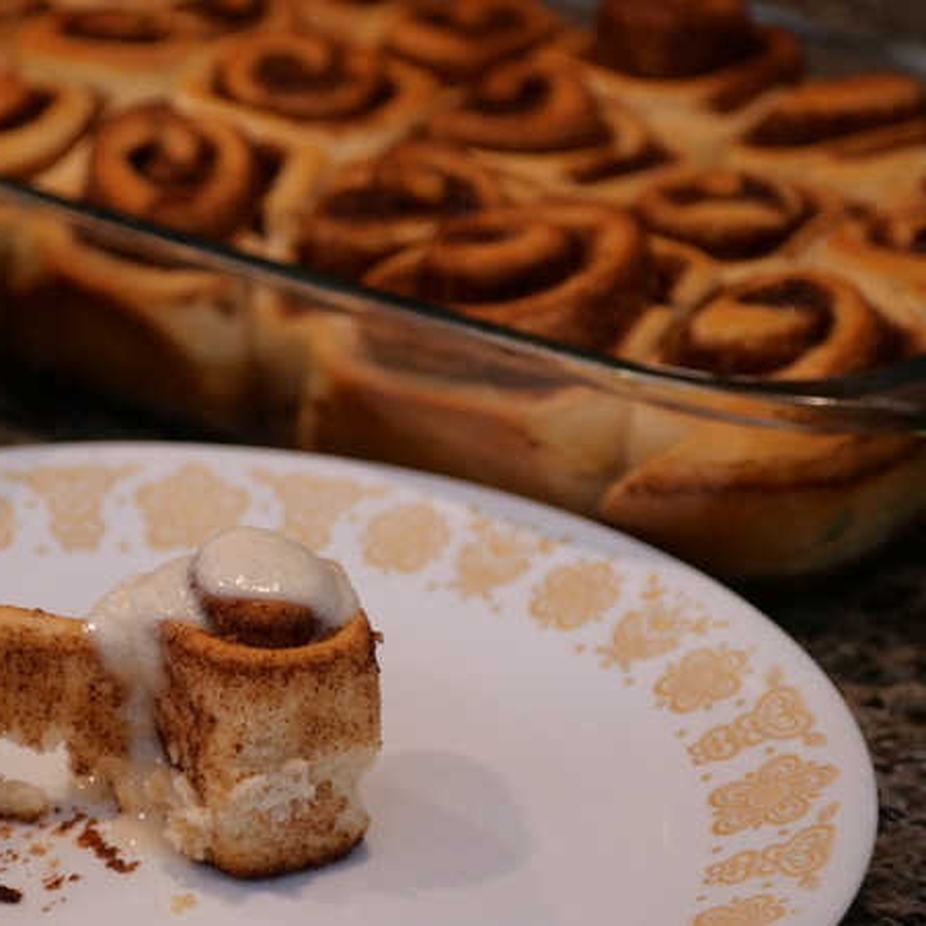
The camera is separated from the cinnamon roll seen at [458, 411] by 606 mm.
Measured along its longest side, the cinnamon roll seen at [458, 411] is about 70 mm.
